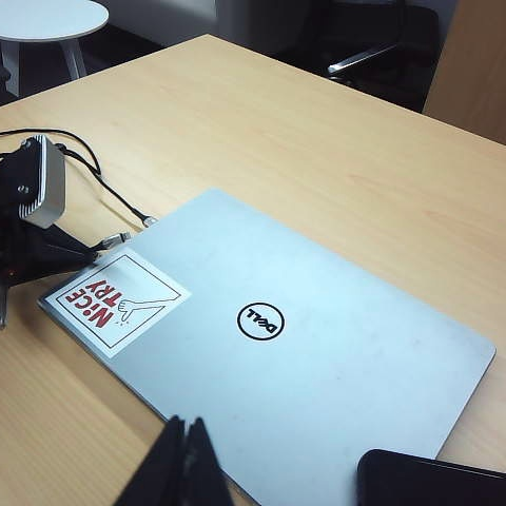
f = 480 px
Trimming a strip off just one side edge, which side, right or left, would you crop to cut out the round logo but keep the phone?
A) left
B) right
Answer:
A
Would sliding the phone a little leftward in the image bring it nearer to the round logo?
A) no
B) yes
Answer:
B
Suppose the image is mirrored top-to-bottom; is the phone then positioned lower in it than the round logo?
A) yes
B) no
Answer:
B
